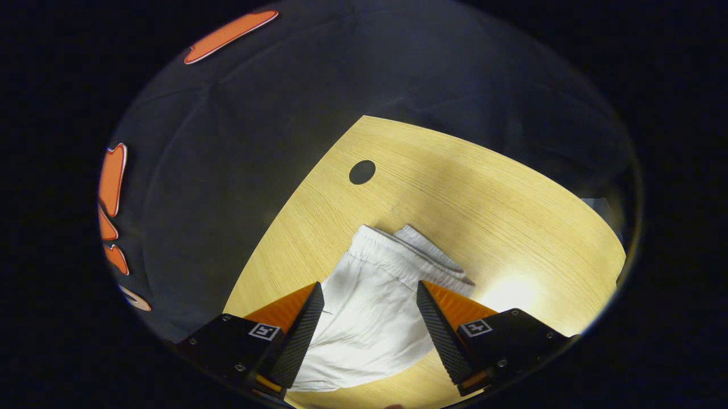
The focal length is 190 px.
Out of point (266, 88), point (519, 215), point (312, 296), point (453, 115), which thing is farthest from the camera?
point (453, 115)

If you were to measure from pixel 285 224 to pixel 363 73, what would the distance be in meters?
0.45

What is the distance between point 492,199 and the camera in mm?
200

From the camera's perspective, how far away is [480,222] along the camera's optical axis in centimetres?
19.8

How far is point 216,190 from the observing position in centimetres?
25.6

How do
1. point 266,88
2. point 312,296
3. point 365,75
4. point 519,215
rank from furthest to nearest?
point 365,75
point 266,88
point 519,215
point 312,296

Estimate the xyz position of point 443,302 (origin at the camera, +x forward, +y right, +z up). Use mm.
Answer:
(97, 52, -70)

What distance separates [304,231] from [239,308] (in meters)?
0.41

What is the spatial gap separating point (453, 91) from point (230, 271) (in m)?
0.86

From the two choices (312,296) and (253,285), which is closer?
(312,296)

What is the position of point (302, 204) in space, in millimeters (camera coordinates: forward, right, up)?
(390, -139, 12)

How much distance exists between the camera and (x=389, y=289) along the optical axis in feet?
0.71

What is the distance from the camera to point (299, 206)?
39.2 centimetres

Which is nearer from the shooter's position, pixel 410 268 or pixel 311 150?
pixel 410 268

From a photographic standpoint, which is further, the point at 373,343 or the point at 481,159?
the point at 481,159

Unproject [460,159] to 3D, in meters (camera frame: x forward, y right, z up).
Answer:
(0.246, 0.149, 0.087)

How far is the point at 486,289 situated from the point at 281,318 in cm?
20.9

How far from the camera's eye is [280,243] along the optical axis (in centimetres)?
37.6

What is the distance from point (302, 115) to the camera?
11.92 inches

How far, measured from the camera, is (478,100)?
0.38 meters

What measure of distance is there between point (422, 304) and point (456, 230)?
0.13 meters

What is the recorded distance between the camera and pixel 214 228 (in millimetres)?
291

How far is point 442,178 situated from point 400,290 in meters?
0.19
